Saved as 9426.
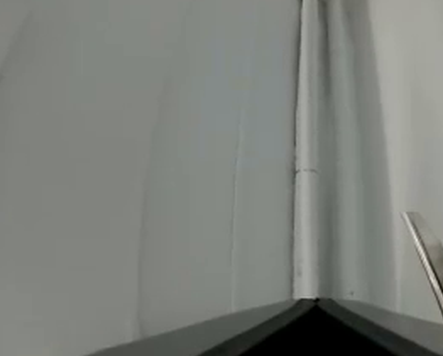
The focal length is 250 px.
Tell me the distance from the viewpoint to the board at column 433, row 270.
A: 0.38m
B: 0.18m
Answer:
B
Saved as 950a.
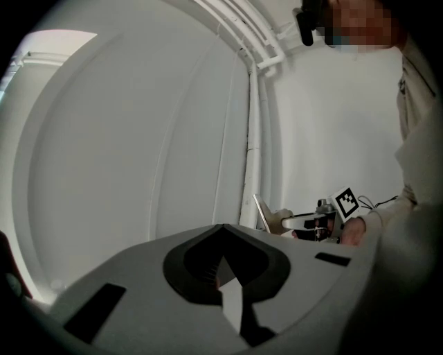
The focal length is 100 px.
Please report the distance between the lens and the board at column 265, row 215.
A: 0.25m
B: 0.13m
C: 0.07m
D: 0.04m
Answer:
A
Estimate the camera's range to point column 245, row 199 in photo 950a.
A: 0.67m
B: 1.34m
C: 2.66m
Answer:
A
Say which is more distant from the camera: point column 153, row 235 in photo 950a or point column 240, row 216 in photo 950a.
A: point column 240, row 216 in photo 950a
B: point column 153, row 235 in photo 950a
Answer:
A
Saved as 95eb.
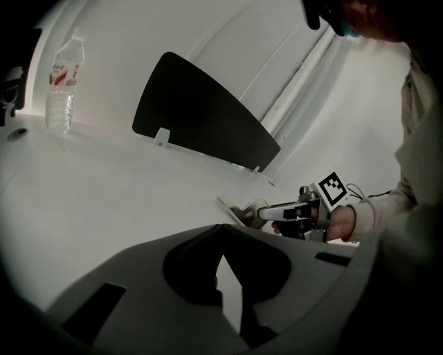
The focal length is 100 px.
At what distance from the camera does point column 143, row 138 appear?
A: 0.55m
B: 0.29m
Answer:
B
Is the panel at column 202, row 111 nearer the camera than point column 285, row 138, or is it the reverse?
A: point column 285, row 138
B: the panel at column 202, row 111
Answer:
B
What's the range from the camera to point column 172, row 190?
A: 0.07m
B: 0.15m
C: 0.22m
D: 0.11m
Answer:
C
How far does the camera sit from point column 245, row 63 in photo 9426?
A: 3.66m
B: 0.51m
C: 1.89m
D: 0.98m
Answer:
D
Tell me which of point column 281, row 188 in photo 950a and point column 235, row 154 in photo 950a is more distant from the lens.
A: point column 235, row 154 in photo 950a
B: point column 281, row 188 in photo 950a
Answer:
B
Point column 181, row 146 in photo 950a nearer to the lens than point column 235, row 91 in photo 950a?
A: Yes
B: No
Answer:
A
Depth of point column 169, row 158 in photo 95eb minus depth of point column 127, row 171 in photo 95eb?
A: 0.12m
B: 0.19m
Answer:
A
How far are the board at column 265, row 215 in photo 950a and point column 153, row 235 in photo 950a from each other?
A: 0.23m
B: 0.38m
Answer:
B
